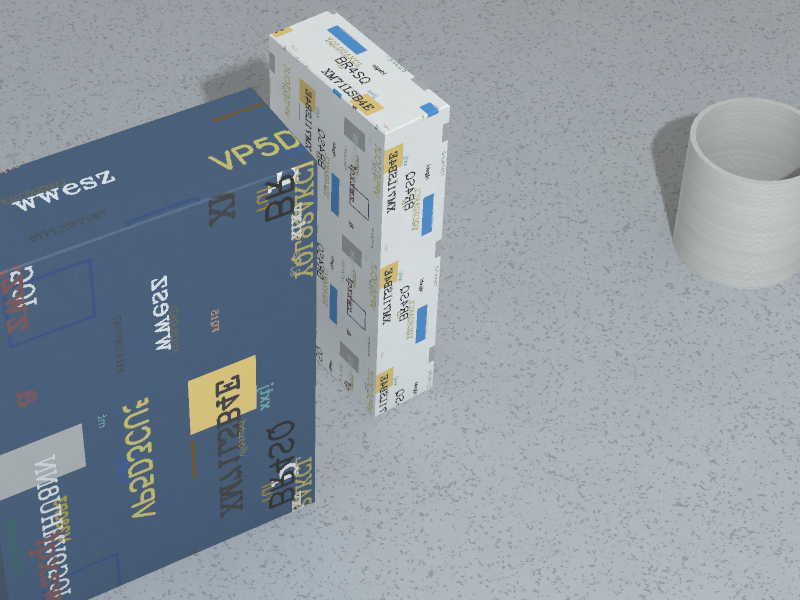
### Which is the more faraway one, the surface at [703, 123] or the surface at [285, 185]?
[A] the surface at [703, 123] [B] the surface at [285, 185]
A

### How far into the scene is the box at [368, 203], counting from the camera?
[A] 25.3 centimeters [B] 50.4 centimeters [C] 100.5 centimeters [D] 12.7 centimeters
C

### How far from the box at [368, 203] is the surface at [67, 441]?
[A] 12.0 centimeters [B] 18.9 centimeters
B

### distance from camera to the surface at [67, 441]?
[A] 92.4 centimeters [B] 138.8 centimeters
A

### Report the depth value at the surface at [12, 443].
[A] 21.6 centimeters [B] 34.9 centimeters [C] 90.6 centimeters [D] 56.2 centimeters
C

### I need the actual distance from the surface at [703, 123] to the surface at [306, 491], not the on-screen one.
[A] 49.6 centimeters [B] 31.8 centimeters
B

